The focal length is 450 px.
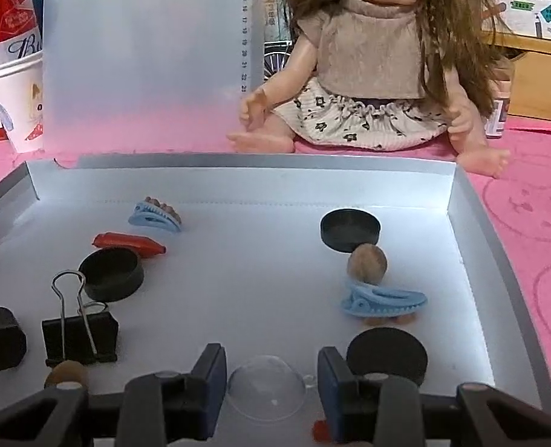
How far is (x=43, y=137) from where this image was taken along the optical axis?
0.40 m

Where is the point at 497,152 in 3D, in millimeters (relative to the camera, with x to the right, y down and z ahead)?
(158, -52, 292)

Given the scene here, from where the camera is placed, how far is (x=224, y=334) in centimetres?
19.2

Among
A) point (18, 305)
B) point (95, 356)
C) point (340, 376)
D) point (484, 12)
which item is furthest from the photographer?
point (484, 12)

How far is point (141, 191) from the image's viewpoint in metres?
0.29

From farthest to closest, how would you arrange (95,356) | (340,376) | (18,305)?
(18,305), (95,356), (340,376)

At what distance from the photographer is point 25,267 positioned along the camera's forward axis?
0.24 metres

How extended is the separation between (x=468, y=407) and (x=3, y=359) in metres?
0.18

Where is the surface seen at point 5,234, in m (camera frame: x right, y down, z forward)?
(-0.183, 0.005, 0.267)

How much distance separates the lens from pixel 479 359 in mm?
171

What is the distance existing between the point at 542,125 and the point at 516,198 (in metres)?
0.16

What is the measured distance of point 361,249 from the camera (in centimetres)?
21.5

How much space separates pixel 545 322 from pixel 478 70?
0.714 ft

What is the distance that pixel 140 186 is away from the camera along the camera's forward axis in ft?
0.94

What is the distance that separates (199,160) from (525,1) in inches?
13.65

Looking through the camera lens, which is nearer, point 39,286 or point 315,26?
point 39,286

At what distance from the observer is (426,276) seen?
217mm

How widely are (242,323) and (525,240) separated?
17.7 cm

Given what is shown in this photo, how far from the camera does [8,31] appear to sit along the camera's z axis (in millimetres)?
341

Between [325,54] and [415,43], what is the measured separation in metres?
0.07

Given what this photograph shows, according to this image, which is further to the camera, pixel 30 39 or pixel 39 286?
pixel 30 39

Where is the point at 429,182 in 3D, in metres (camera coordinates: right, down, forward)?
(0.093, -0.025, 0.262)
